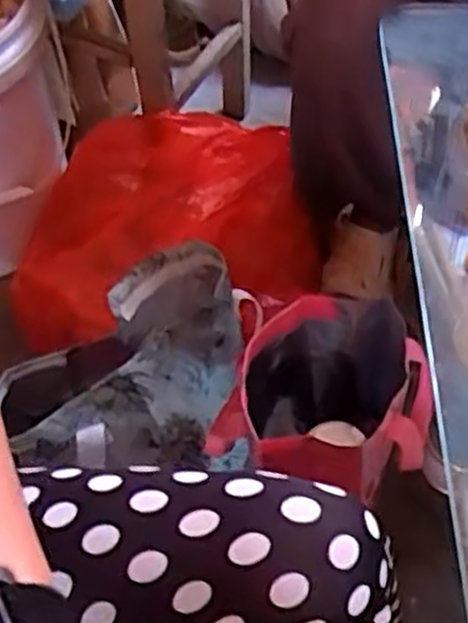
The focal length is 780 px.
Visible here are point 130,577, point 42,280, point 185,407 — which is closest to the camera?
point 130,577

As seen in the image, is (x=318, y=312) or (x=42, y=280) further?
(x=42, y=280)

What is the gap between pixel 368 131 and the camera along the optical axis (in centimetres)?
78.1

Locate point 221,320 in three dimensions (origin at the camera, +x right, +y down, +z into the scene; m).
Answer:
(-0.012, 0.009, 0.850)

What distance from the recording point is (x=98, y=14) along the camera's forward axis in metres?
1.16

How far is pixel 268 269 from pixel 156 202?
0.16 m

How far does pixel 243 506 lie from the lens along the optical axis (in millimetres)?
429

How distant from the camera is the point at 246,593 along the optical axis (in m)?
0.41

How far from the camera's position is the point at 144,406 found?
793 mm

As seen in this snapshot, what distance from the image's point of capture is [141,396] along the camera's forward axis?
0.78 meters

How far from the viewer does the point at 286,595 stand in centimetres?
40.8

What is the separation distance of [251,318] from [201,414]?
11.8 cm

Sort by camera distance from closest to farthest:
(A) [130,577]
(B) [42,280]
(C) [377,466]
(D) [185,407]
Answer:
(A) [130,577], (C) [377,466], (D) [185,407], (B) [42,280]

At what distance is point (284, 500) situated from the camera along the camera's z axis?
17.08 inches

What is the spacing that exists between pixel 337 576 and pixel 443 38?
47.9cm

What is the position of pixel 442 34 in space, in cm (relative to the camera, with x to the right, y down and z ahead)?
(18.9, -25.2, 67.9)

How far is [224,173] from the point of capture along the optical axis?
3.144 ft

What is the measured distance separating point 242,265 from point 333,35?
0.974 feet

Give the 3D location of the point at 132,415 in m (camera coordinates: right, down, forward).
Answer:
(-0.095, 0.100, 0.788)

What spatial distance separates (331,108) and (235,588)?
20.80 inches

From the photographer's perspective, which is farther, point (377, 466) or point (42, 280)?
point (42, 280)

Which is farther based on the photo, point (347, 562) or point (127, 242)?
point (127, 242)

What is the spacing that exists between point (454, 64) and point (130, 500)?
464 mm
